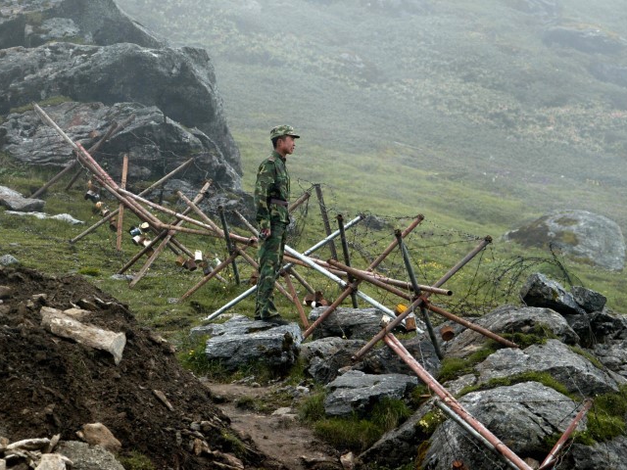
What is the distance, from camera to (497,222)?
1686 inches

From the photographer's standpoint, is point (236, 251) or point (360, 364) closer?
point (360, 364)

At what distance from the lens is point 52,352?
774 cm

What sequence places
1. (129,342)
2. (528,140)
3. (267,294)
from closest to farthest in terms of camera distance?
(129,342), (267,294), (528,140)

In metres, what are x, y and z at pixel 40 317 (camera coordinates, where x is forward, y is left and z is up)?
(8.71, 3.28, -1.00)

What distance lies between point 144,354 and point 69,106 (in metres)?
21.3

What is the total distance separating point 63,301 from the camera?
984 centimetres

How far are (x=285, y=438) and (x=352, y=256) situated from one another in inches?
581

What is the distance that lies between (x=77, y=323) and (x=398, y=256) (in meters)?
20.5

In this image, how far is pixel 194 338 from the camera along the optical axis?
14.1 m

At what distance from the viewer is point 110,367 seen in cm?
854

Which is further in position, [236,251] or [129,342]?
[236,251]

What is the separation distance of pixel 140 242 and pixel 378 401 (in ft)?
39.8

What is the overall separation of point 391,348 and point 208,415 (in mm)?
3072

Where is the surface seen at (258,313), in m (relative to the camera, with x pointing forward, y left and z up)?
(13.95, 1.07, -1.52)

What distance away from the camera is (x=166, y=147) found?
2756 centimetres

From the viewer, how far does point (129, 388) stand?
27.5ft

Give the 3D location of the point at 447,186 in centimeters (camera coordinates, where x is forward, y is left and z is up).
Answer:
(5049, -935, 339)

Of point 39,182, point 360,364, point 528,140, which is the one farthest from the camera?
point 528,140

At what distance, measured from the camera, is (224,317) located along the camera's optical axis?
1601 centimetres

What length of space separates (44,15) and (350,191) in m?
19.1

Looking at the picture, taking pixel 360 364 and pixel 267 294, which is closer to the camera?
pixel 360 364

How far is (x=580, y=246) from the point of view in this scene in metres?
34.5
